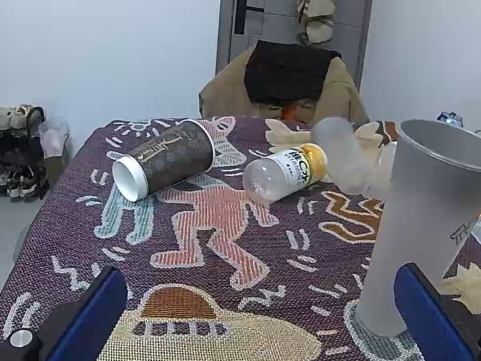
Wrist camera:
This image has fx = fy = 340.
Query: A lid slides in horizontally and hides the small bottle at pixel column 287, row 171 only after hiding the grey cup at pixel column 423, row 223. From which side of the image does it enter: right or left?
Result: Right.
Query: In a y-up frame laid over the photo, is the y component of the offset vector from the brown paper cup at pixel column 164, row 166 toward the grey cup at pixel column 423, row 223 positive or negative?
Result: Negative.
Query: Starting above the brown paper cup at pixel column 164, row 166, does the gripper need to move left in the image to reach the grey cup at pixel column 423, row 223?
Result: No.
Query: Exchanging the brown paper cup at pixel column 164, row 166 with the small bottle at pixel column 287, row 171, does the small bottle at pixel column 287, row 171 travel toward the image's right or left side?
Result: Left.
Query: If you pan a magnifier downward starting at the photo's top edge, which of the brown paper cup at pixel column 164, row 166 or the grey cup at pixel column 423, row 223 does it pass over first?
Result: The brown paper cup.
